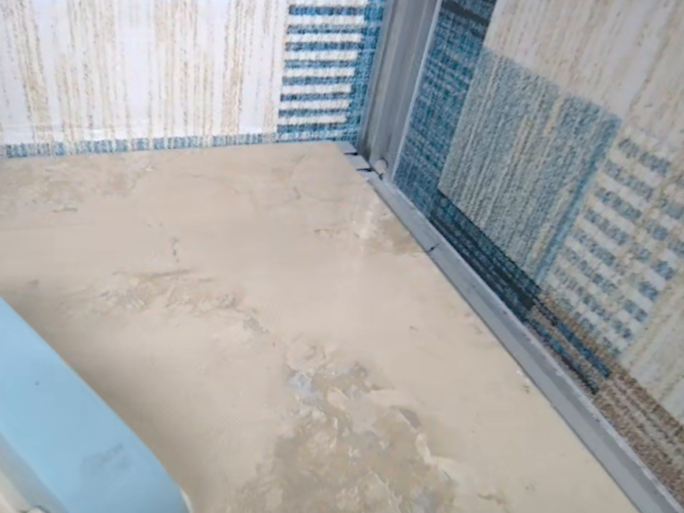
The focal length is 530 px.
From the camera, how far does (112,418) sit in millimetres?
166

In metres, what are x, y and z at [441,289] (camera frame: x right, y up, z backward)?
(0.058, -0.021, -0.358)

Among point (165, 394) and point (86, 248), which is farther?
point (86, 248)

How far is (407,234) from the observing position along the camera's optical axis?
401mm

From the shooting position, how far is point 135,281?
0.993 ft

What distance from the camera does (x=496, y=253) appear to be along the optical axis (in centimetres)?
44.0

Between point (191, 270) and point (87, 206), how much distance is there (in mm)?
101

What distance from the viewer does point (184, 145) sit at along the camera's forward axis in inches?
18.82

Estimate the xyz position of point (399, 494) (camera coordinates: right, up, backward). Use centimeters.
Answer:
(2.2, -9.6, -23.3)

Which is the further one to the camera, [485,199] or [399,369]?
[485,199]

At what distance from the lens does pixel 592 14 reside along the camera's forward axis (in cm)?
35.3

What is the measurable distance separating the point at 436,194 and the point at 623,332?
19.4 centimetres

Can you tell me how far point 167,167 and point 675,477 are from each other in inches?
14.60

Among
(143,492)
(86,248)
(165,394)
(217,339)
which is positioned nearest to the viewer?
(143,492)

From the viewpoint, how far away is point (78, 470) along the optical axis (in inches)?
5.91

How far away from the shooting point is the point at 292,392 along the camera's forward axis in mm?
263

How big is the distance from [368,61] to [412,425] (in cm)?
34.7

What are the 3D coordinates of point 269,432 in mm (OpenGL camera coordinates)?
(-34, -76, -242)

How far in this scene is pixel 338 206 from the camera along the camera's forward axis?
1.343 ft

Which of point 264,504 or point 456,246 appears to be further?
point 456,246

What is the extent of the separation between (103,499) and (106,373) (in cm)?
10.6

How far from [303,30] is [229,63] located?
69 millimetres

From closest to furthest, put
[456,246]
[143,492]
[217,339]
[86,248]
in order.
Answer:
[143,492] < [217,339] < [86,248] < [456,246]
